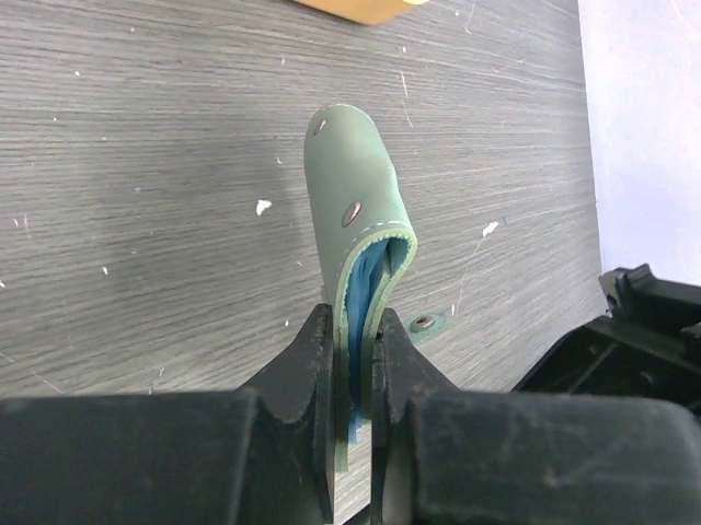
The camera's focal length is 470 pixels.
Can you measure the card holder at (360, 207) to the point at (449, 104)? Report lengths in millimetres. Approx. 276 millimetres.
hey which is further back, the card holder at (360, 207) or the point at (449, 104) The point at (449, 104).
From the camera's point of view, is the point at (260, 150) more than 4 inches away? Yes.
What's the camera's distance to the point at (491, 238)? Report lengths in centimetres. Approx. 40.7 centimetres.
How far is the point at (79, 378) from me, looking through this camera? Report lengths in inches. Approx. 7.2 inches.
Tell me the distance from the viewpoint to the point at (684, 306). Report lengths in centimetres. Approx. 15.2 centimetres.
